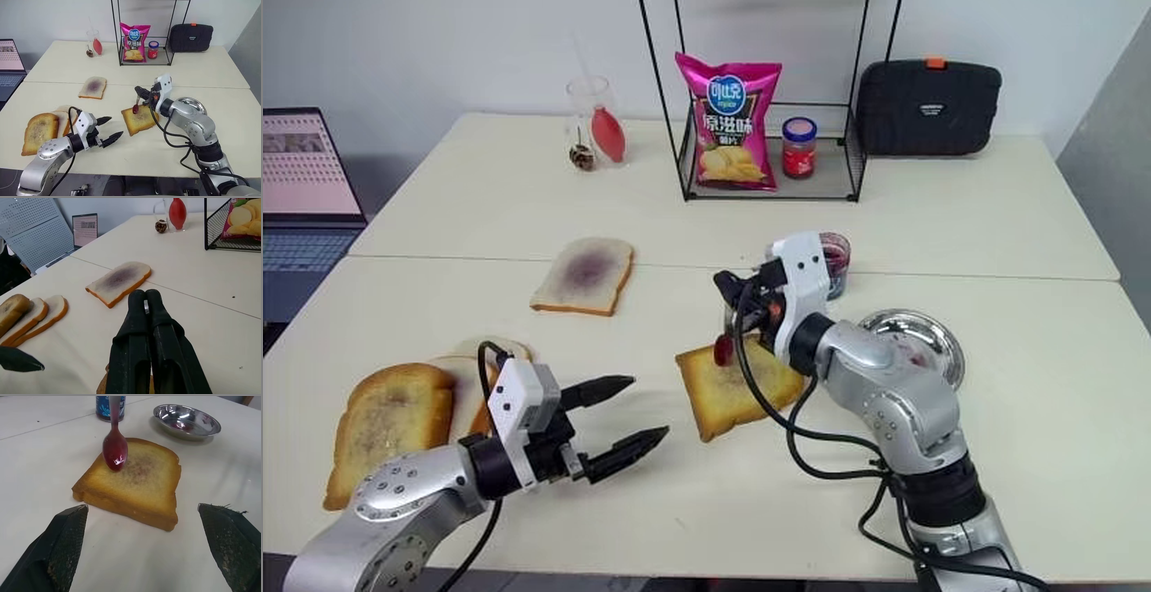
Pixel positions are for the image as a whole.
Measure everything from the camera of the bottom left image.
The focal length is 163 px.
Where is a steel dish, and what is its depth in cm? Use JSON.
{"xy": [187, 422], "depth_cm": 36.3}
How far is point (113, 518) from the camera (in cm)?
17.4
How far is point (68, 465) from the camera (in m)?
0.22
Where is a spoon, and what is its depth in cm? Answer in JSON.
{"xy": [115, 449], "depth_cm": 17.2}
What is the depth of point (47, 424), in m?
0.29
